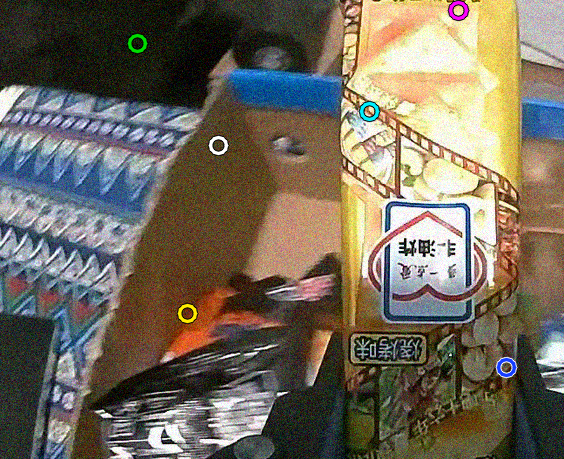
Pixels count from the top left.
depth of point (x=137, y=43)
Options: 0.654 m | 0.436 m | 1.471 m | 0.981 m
0.654 m
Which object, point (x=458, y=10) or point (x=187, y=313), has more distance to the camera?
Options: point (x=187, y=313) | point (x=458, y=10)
point (x=187, y=313)
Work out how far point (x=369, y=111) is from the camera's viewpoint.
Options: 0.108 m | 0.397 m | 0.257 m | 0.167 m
0.108 m
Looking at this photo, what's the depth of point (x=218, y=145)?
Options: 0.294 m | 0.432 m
0.294 m
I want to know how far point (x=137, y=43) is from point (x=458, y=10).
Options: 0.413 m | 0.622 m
0.622 m
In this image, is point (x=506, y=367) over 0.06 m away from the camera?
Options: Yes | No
Yes
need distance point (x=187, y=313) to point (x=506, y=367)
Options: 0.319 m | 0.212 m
0.212 m
